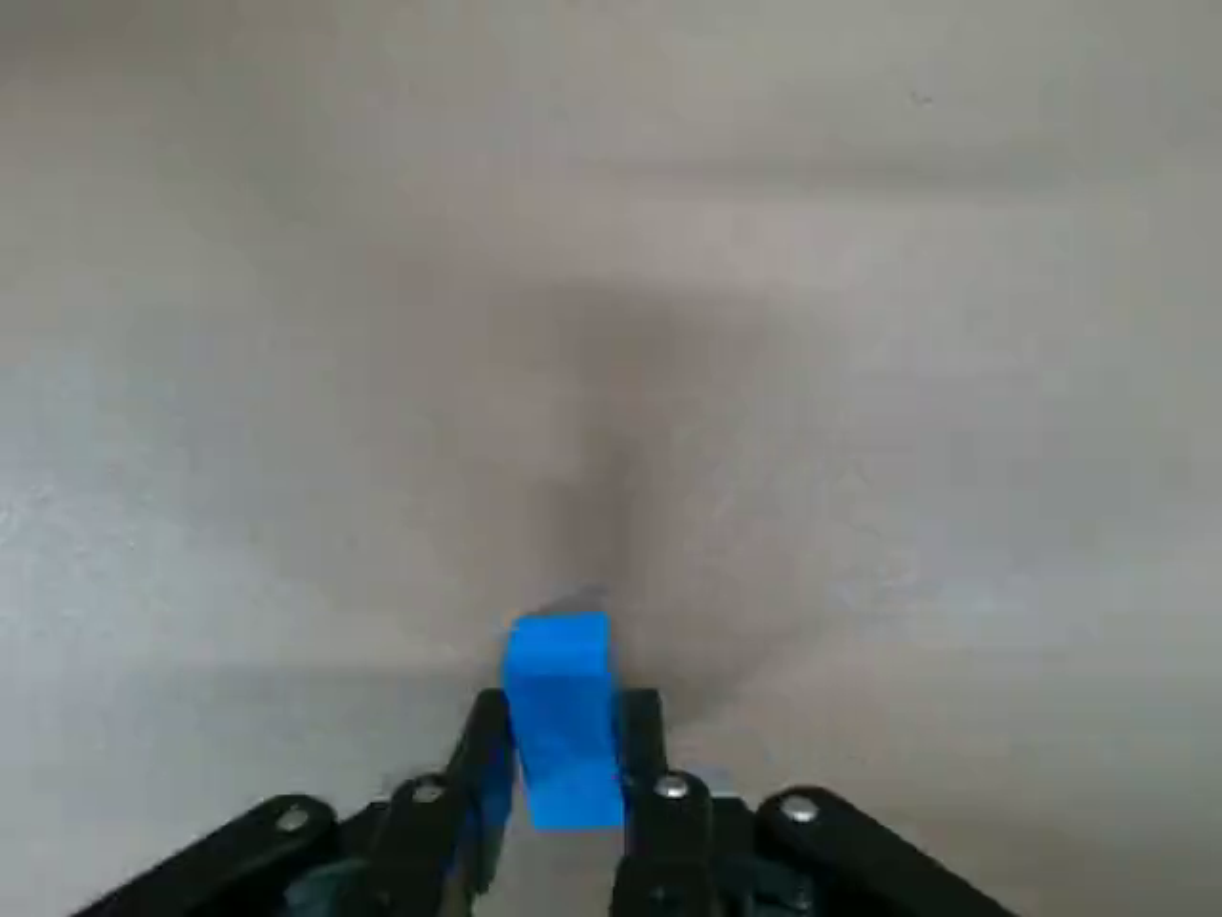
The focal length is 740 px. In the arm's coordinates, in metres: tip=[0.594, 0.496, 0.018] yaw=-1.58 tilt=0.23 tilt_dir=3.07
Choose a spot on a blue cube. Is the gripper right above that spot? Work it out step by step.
Blue cube: pixel (556, 692)
Going straight down, the gripper lands at: (573, 720)
Error right in the image ≈ -0.002 m
Error up in the image ≈ 0.019 m
Image right, in the arm's axes = (cos(yaw), sin(yaw)) = (cos(-1.58), sin(-1.58)) = (-0.009, -1.000)
Image up, in the arm's axes = (-sin(yaw), cos(yaw)) = (1.000, -0.009)
Move = error right × image right + error up × image up = -0.002 × (-0.009, -1.000) + 0.019 × (1.000, -0.009) = (0.019, 0.002) m
New position = tip + move = (0.594, 0.496) + (0.019, 0.002) = (0.613, 0.498) m
Length of the move = √(0.019² + 0.002²) = 0.019 m
Lined up (within 0.02 m)? 0.019 < 0.02, so yes
